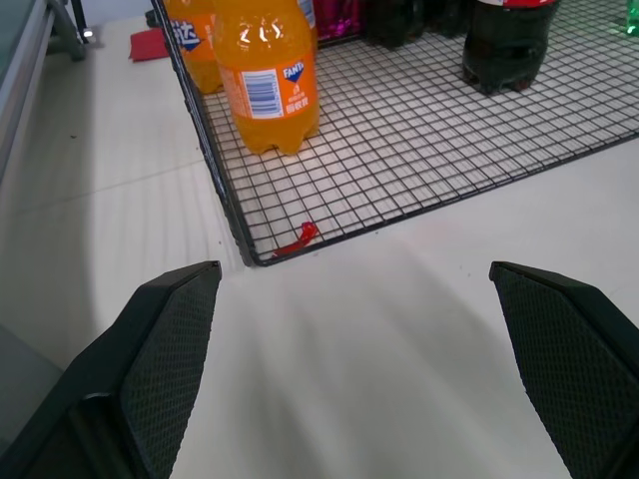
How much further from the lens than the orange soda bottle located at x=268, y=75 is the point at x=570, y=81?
Around 7.9 cm.
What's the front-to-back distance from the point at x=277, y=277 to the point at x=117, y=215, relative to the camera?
Around 5.0 cm.
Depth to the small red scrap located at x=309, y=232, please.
Around 23.3 cm.
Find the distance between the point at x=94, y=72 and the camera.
Around 42.0 cm.
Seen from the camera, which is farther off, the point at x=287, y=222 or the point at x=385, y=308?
The point at x=287, y=222.
